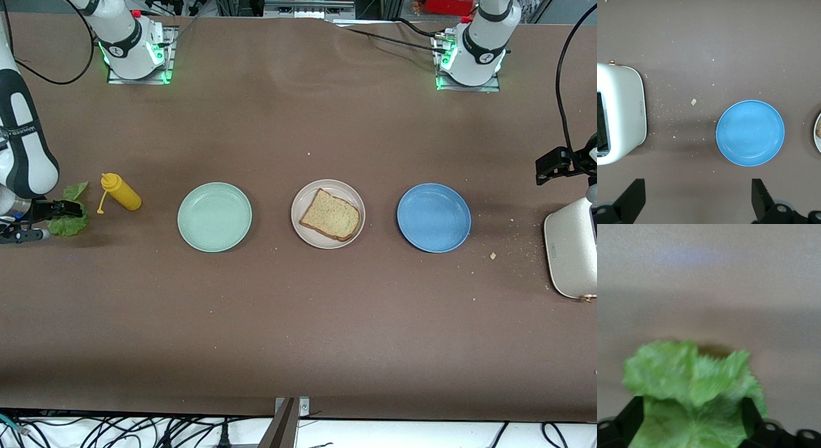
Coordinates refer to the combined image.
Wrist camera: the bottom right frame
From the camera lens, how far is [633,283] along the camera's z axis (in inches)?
5.18

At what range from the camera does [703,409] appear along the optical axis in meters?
0.127

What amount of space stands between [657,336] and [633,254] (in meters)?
0.062

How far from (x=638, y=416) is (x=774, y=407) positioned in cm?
11.0

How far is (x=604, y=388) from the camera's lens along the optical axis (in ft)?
0.523

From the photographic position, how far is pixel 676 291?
0.131m

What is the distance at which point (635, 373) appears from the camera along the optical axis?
13.0 cm

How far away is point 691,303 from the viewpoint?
0.434ft

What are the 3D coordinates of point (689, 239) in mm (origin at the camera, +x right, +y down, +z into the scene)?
(-13, -65, 121)

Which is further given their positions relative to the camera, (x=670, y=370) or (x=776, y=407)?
(x=776, y=407)

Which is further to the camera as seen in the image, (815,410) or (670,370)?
(815,410)

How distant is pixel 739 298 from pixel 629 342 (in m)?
0.093

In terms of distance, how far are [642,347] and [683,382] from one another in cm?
4.0

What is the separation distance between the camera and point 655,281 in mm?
130

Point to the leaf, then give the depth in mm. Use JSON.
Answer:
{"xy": [693, 397], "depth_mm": 122}

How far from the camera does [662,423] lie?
126 mm

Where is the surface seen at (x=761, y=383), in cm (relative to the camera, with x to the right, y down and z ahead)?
(4.2, 3.8, 14.5)
